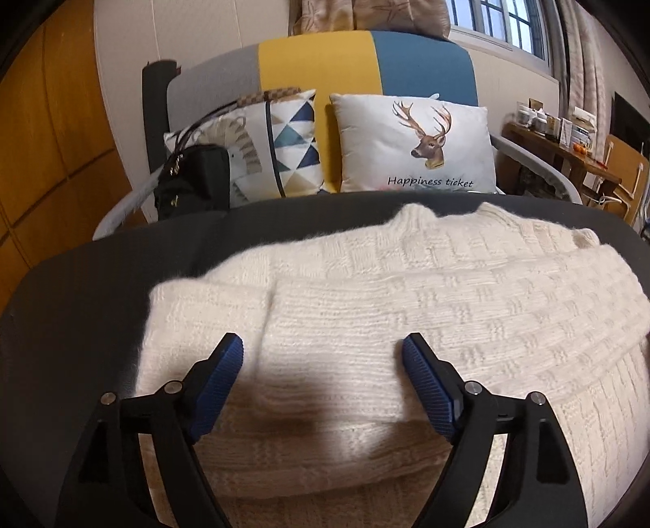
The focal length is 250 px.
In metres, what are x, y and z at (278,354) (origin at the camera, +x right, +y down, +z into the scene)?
(-0.021, 0.043, 0.123)

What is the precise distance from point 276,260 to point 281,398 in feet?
0.33

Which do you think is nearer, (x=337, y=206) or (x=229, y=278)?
(x=229, y=278)

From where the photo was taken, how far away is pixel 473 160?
1.970 ft

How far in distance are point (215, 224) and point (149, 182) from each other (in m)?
0.57

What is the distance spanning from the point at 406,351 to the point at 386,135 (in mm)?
641

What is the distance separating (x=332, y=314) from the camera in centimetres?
14.4

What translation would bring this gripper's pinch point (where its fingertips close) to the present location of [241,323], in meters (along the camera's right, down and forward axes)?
(-0.046, -0.004, 0.009)

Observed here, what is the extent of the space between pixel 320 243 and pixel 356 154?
1.764 ft

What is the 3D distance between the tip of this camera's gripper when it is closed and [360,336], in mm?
22

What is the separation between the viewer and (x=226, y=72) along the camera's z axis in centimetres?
59.6

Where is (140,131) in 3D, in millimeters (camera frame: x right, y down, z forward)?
(-895, -693, 853)

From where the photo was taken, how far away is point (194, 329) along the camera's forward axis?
130 millimetres

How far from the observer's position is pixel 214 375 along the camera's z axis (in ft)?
0.27

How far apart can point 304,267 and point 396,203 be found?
15.8 centimetres

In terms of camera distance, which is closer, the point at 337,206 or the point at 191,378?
the point at 191,378

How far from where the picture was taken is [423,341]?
0.10 metres

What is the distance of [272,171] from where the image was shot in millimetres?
640

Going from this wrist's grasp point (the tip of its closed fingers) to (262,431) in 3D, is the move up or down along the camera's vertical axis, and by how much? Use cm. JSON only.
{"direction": "down", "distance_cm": 4.3}

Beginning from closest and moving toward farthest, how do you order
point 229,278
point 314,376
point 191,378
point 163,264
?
point 191,378 < point 314,376 < point 229,278 < point 163,264

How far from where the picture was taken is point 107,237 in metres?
0.34

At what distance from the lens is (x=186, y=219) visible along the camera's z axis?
31.8cm

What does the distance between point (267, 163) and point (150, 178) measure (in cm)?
41.3

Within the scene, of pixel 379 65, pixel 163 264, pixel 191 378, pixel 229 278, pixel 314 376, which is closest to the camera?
pixel 191 378

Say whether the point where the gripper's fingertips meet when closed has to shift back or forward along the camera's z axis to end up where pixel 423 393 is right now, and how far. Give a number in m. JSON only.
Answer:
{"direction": "back", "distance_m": 0.044}

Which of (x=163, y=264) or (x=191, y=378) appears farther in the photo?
(x=163, y=264)

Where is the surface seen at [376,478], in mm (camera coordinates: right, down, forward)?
(25, 93, 81)
